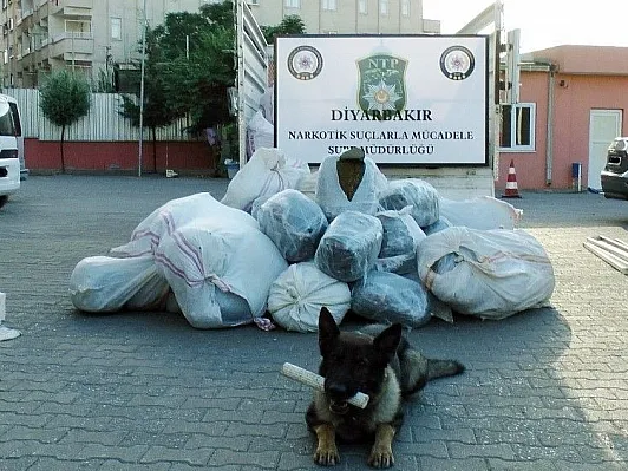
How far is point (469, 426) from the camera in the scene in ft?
13.9

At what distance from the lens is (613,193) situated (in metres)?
13.6

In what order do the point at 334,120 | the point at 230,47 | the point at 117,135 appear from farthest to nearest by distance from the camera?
the point at 117,135, the point at 230,47, the point at 334,120

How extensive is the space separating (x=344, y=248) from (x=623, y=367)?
6.55 ft

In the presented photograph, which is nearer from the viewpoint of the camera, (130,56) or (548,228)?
(548,228)

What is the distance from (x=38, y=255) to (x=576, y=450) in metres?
7.88

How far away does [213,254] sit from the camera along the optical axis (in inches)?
245

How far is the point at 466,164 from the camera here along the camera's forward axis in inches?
423

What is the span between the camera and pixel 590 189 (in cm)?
2393

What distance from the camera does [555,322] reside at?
6.61 m

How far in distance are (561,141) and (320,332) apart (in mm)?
21809

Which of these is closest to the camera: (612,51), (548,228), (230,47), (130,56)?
(548,228)

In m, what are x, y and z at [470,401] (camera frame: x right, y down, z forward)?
(0.83, 0.89, 4.63)

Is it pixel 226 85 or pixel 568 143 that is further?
pixel 226 85

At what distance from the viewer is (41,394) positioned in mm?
4825

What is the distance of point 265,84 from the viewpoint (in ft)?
41.6

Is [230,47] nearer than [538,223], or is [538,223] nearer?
[538,223]

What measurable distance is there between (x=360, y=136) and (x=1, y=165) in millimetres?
8207

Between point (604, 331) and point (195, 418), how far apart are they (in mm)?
3334

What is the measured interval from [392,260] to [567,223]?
8.27m

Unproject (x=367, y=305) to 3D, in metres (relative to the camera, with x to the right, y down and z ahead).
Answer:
(0.38, 0.50, 6.22)

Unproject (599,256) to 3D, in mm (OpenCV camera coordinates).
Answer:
(3307, 247, 10038)

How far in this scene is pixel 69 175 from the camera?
34131 mm
